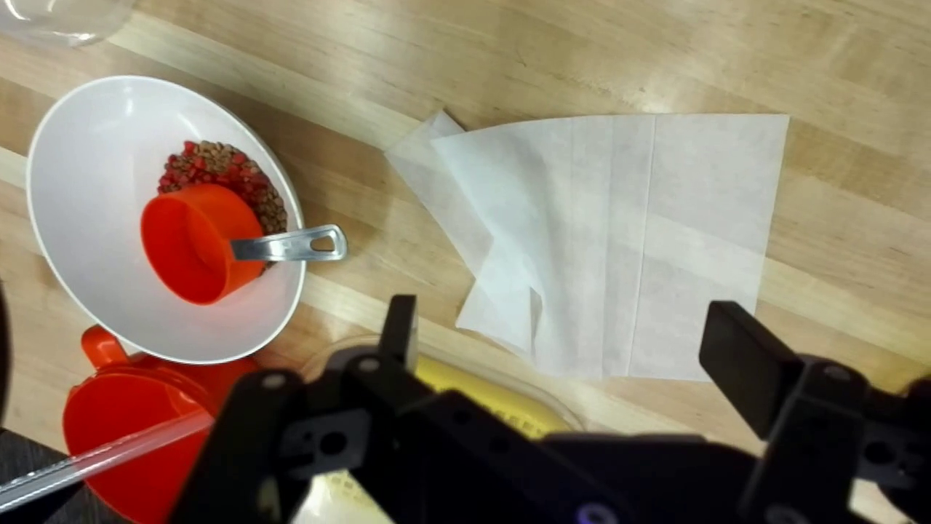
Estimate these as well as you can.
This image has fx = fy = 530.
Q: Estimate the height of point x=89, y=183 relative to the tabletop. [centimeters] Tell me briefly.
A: Relative to the tabletop, the height of point x=89, y=183 is 4.4 centimetres.
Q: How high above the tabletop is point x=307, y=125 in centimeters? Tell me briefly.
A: Relative to the tabletop, the height of point x=307, y=125 is 0.0 centimetres.
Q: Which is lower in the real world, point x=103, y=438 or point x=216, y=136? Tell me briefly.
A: Of point x=103, y=438 and point x=216, y=136, point x=216, y=136 is lower.
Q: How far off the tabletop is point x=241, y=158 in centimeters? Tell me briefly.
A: Point x=241, y=158 is 2.4 centimetres above the tabletop.
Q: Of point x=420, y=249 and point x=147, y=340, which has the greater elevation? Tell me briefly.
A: Of point x=420, y=249 and point x=147, y=340, point x=147, y=340 is higher.
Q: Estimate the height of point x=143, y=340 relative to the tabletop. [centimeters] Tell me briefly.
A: Relative to the tabletop, the height of point x=143, y=340 is 6.9 centimetres.
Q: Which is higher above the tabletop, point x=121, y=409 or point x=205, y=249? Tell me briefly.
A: Of point x=121, y=409 and point x=205, y=249, point x=121, y=409 is higher.
